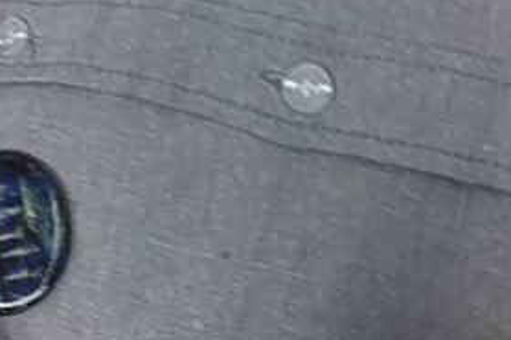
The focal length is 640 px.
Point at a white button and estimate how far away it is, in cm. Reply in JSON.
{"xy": [11, 32], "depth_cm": 16.4}
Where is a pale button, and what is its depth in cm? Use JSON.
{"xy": [306, 87], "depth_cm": 14.7}
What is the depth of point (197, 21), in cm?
15.3
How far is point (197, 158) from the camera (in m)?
0.15
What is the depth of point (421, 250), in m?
0.14
